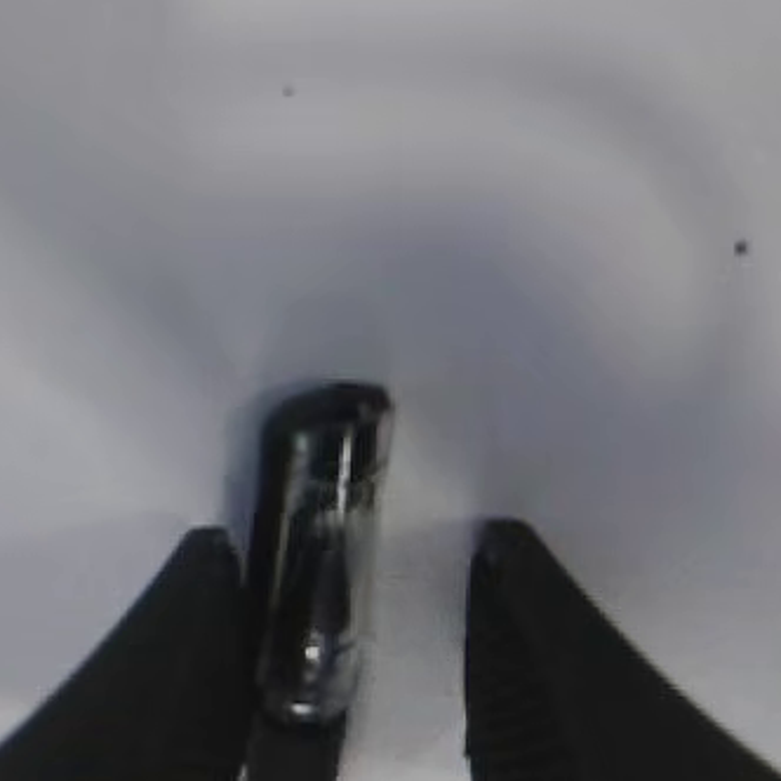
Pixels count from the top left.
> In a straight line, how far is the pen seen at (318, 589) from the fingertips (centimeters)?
1.1 centimeters.
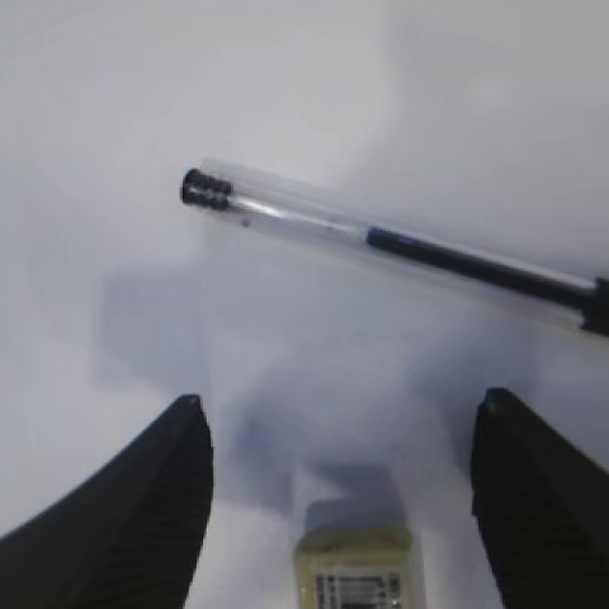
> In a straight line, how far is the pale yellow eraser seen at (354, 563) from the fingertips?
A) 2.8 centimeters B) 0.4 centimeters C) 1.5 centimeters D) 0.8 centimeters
A)
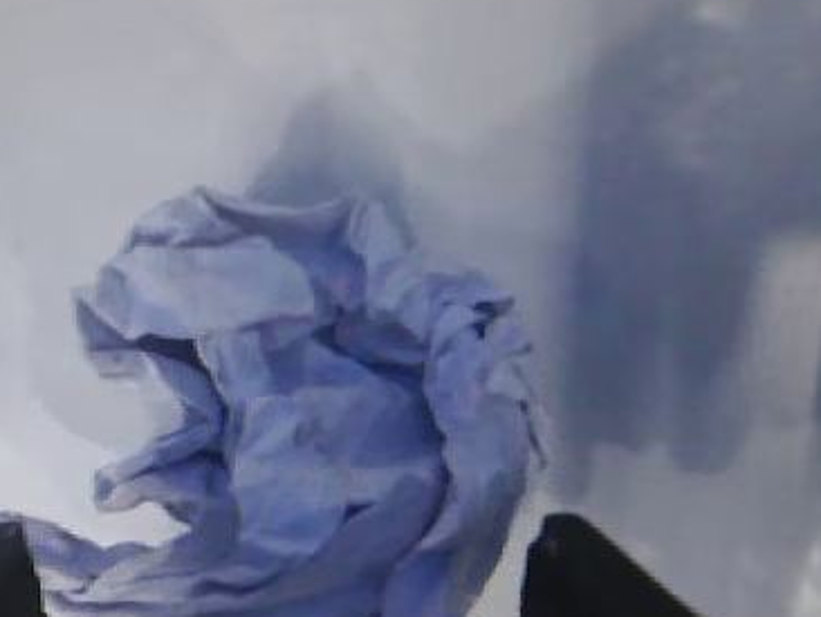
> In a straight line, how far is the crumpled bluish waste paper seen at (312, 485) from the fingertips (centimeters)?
1.1 centimeters.
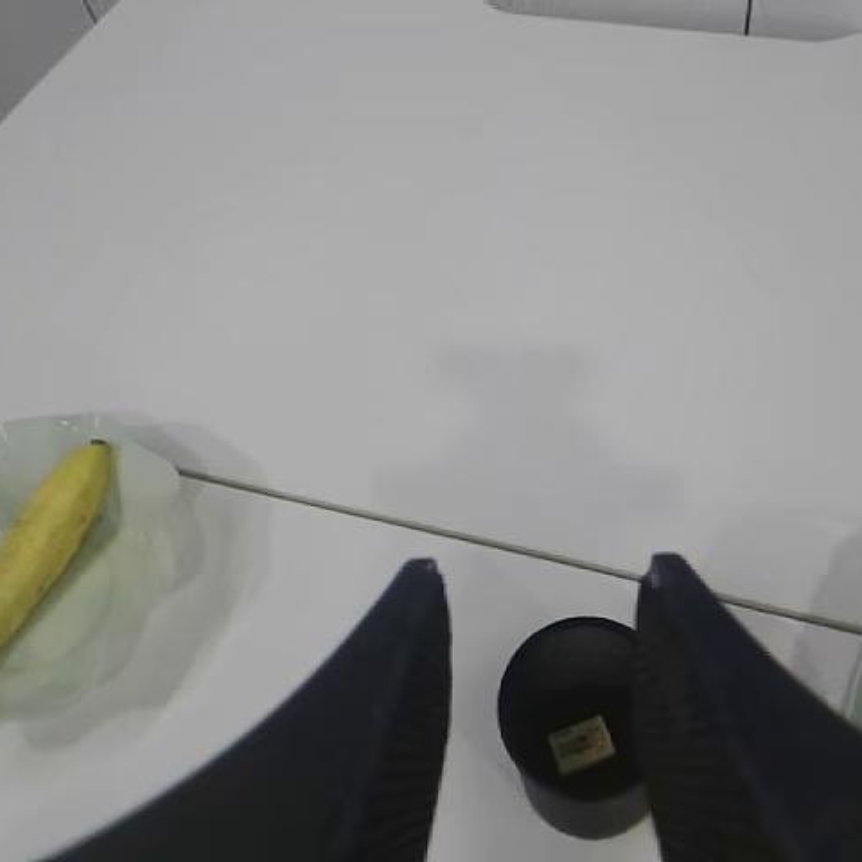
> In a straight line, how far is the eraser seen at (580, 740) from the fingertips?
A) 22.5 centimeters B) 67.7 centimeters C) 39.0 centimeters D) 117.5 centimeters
C)
